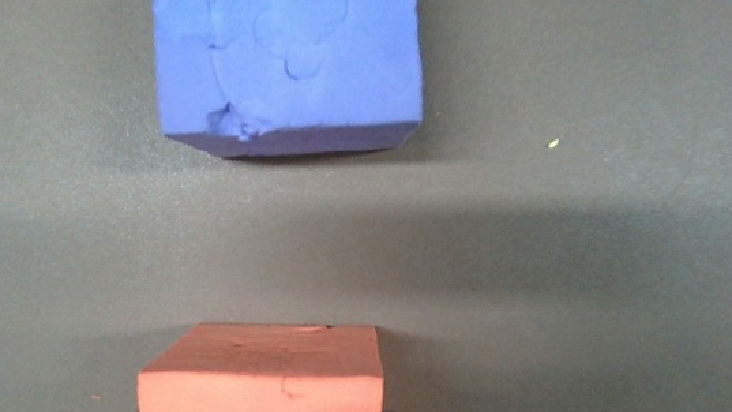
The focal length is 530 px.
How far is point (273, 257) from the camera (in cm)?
18.6
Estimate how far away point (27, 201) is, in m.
0.19
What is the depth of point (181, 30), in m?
0.12
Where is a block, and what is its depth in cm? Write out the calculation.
Pixel: (286, 21)
Edge pixels: (155, 41), (418, 30)
Span in the image = √((418 - 155)² + (41 - 30)²) = 263 px
Actual span ≈ 6.0 cm
Depth = focal length × actual span / span in the image = 530 × 6.0 / 263 = 12.1 cm
